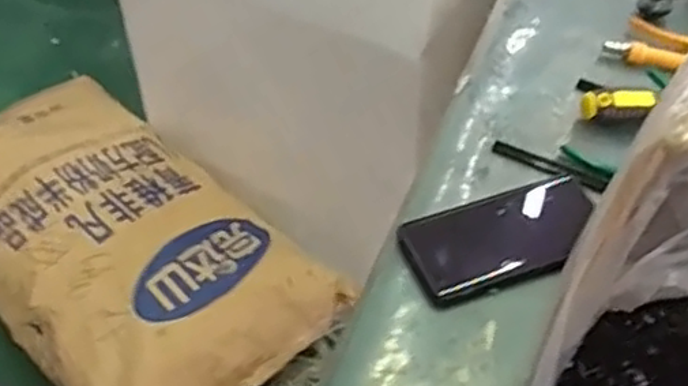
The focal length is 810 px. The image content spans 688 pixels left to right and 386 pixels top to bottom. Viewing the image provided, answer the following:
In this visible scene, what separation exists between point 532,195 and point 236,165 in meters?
0.980

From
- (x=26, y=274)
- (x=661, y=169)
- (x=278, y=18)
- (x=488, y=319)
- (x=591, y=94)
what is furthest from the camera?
(x=278, y=18)

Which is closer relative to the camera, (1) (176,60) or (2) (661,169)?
(2) (661,169)

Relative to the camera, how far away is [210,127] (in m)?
1.539

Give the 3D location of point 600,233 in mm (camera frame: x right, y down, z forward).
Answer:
(134, 22, 427)

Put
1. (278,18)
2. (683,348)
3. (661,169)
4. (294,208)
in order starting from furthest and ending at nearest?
(294,208)
(278,18)
(683,348)
(661,169)

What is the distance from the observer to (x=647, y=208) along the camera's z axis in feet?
1.286

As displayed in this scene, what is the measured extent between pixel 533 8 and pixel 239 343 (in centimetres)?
66.6

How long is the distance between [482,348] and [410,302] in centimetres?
6.1

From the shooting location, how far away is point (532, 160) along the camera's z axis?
716 millimetres

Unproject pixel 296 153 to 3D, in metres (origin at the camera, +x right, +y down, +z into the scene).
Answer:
(-0.091, -0.075, 1.531)

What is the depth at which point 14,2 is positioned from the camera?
6.432ft

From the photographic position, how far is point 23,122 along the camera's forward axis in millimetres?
1484

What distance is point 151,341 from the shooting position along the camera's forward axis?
116.2 centimetres

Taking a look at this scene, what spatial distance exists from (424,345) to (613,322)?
0.450 ft

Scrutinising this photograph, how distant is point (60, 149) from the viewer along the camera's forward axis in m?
1.391

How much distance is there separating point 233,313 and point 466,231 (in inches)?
26.01

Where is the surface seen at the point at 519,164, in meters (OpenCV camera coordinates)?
(0.155, -0.025, 0.717)

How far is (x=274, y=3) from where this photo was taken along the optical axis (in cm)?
136.2

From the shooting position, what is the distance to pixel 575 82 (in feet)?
2.572

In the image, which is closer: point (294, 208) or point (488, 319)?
point (488, 319)

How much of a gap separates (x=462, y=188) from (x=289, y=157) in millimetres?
876

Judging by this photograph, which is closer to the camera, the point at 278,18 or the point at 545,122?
the point at 545,122
